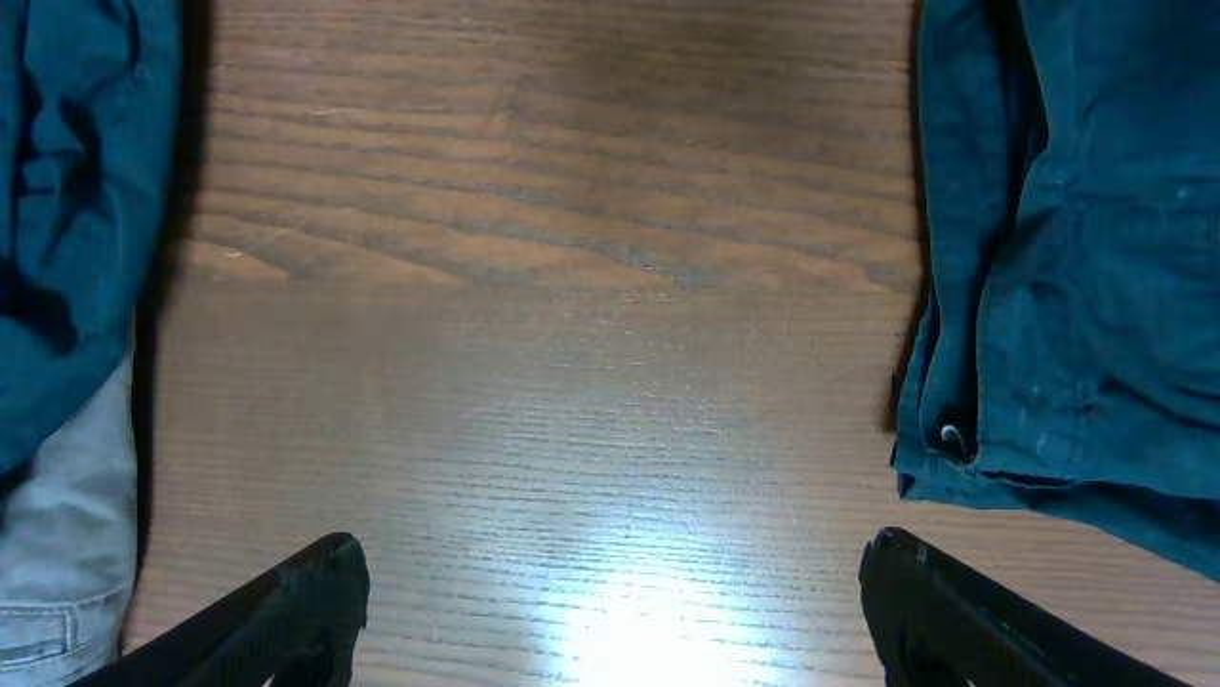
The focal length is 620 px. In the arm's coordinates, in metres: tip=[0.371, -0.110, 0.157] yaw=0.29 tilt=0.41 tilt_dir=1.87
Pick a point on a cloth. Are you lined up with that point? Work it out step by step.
Cloth: pixel (69, 495)
Spot straight below the gripper: (614, 408)
Offset right in the image ≈ -0.214 m
Offset up in the image ≈ -0.035 m
Image right, in the arm's axes = (cos(yaw), sin(yaw)) = (cos(0.29), sin(0.29)) = (0.958, 0.286)
Image up, in the arm's axes = (-sin(yaw), cos(yaw)) = (-0.286, 0.958)
Move = offset right * image right + offset up * image up = -0.214 * (0.958, 0.286) + (-0.035) * (-0.286, 0.958) = (-0.195, -0.095) m
Goal = tip + move = (0.371, -0.110) + (-0.195, -0.095) = (0.176, -0.205) m
Length of the move = sqrt((-0.195)^2 + (-0.095)^2) = 0.217 m
Lined up (within 0.02 m)? 0.217 >= 0.02, so no
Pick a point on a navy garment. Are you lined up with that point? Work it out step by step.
Navy garment: pixel (1060, 397)
Spot straight below the gripper: (614, 408)
Offset right in the image ≈ 0.182 m
Offset up in the image ≈ 0.007 m
Image right, in the arm's axes = (cos(yaw), sin(yaw)) = (cos(0.29), sin(0.29)) = (0.958, 0.286)
Image up, in the arm's axes = (-sin(yaw), cos(yaw)) = (-0.286, 0.958)
Move = offset right * image right + offset up * image up = 0.182 * (0.958, 0.286) + 0.007 * (-0.286, 0.958) = (0.172, 0.059) m
Goal = tip + move = (0.371, -0.110) + (0.172, 0.059) = (0.543, -0.051) m
Length of the move = sqrt(0.172^2 + 0.059^2) = 0.182 m
Lined up (within 0.02 m)? 0.182 >= 0.02, so no
